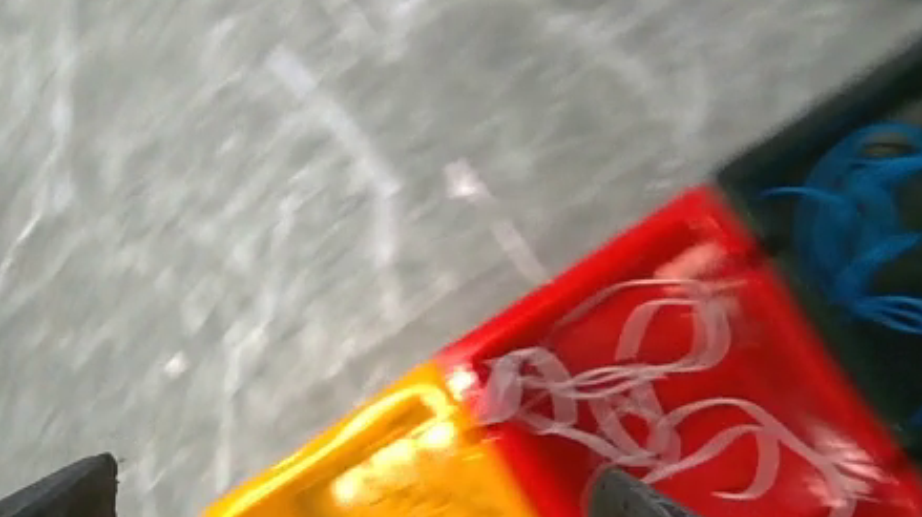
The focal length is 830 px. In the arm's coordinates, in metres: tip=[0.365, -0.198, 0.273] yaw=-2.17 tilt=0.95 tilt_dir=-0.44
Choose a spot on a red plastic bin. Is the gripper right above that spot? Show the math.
Red plastic bin: at (813, 482)
Going straight down, the gripper lands at: (470, 445)
Offset right in the image ≈ 0.144 m
Offset up in the image ≈ -0.016 m
Image right, in the arm's axes = (cos(yaw), sin(yaw)) = (cos(-2.17), sin(-2.17)) = (-0.564, -0.826)
Image up, in the arm's axes = (-sin(yaw), cos(yaw)) = (0.826, -0.564)
Move = offset right × image right + offset up × image up = 0.144 × (-0.564, -0.826) + (-0.016) × (0.826, -0.564) = (-0.094, -0.110) m
New position = tip + move = (0.365, -0.198) + (-0.094, -0.110) = (0.271, -0.308) m
Distance to move = √((-0.094)² + (-0.110)²) = 0.145 m
Lined up (within 0.02 m)? 0.145 ≥ 0.02, so no
